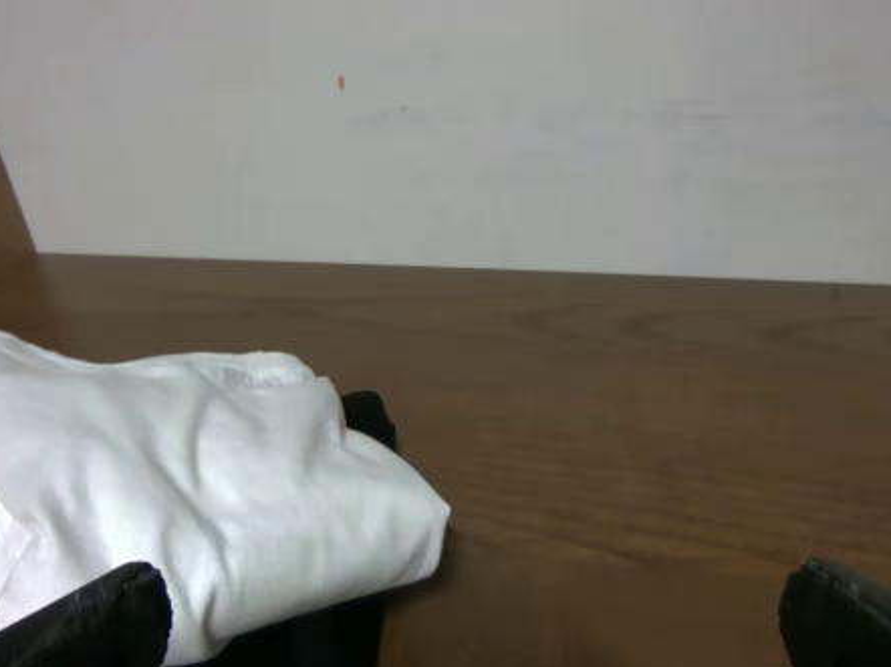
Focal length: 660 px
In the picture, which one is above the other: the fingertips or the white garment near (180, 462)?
the white garment near (180, 462)
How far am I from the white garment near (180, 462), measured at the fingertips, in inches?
~7.0 inches
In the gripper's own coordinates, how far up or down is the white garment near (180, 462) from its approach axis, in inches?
down: 2.5 inches
